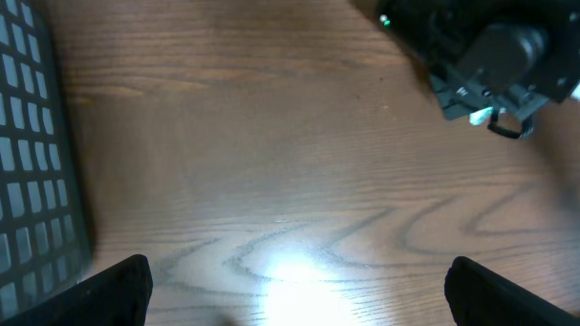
**Question:** Measure the straight-line distance from the surface at column 162, row 175 to the surface at column 559, row 86.
**Answer:** 36.7 centimeters

**Question:** The surface at column 70, row 280 is how far from the surface at column 388, row 177?
**Answer:** 36.2 centimeters

**Question:** Is the distance from the camera to the surface at column 70, row 280 greater than the distance to the surface at column 408, row 253? Yes or no?
**Answer:** no

**Question:** how far away is the surface at column 162, row 175 from the camera in this shot
**Answer:** 37.0 centimeters

